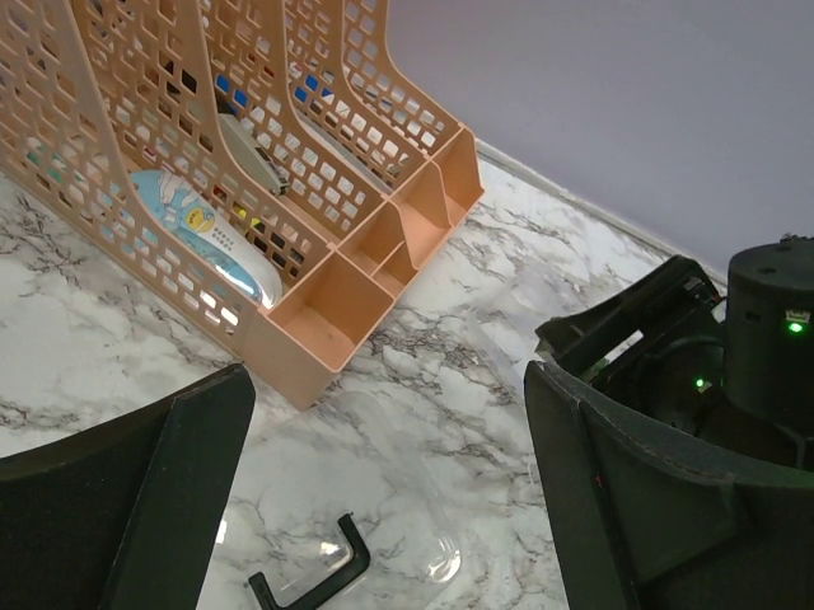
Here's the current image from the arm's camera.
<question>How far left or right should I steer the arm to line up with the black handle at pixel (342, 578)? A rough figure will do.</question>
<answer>left 4 cm</answer>
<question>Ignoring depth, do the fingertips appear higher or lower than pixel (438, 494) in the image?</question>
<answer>higher</answer>
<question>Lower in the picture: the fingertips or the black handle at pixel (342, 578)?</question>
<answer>the black handle at pixel (342, 578)</answer>
